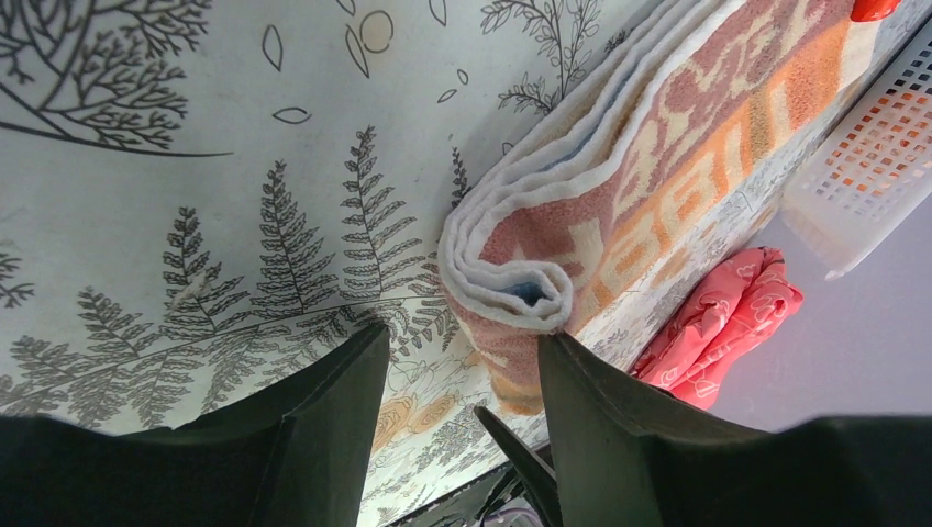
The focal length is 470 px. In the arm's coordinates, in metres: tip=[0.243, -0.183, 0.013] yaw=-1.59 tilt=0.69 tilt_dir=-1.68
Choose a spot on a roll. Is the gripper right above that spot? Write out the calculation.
Roll: at (511, 273)
Spot straight below the gripper: (456, 326)
Offset right in the picture: about 0.015 m
Offset up in the picture: about 0.023 m
Picture right, in the arm's axes = (cos(yaw), sin(yaw)) = (cos(-1.59), sin(-1.59)) = (-0.019, -1.000)
Picture up, in the arm's axes = (-sin(yaw), cos(yaw)) = (1.000, -0.019)
Move = offset right * picture right + offset up * picture up = 0.015 * (-0.019, -1.000) + 0.023 * (1.000, -0.019) = (0.023, -0.015) m
New position = tip + move = (0.243, -0.183) + (0.023, -0.015) = (0.266, -0.198) m
Length of the move = sqrt(0.023^2 + (-0.015)^2) = 0.027 m
Lined up (within 0.02 m)? 0.027 >= 0.02, so no
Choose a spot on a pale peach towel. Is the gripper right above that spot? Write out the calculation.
Pale peach towel: at (659, 165)
Spot straight below the gripper: (456, 326)
Offset right in the picture: about 0.098 m
Offset up in the picture: about 0.013 m
Picture right, in the arm's axes = (cos(yaw), sin(yaw)) = (cos(-1.59), sin(-1.59)) = (-0.019, -1.000)
Picture up, in the arm's axes = (-sin(yaw), cos(yaw)) = (1.000, -0.019)
Move = offset right * picture right + offset up * picture up = 0.098 * (-0.019, -1.000) + 0.013 * (1.000, -0.019) = (0.011, -0.098) m
New position = tip + move = (0.243, -0.183) + (0.011, -0.098) = (0.254, -0.281) m
Length of the move = sqrt(0.011^2 + (-0.098)^2) = 0.099 m
Lined up (within 0.02 m)? 0.099 >= 0.02, so no
